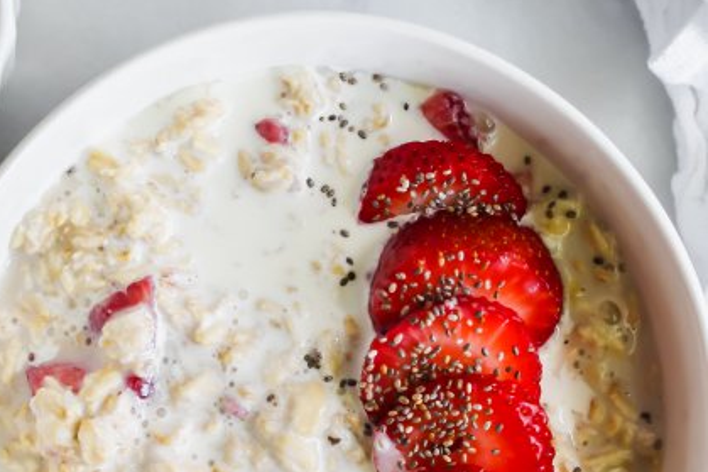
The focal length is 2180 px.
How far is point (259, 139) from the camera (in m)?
0.42
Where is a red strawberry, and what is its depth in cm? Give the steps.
Pixel: (467, 269)
Opposite edges: (377, 266), (558, 274)
Span in pixels = sqrt((558 - 377)**2 + (274 - 266)**2) = 181 px
Real span ~ 3.4 cm
Distance = focal length * real span / span in pixels = 2180 * 3.4 / 181 = 41.0 cm
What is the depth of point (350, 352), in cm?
41.4
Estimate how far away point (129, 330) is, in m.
0.40
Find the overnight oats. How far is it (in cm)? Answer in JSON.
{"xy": [325, 403], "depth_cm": 40.7}
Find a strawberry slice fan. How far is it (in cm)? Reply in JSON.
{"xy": [446, 427], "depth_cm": 40.2}
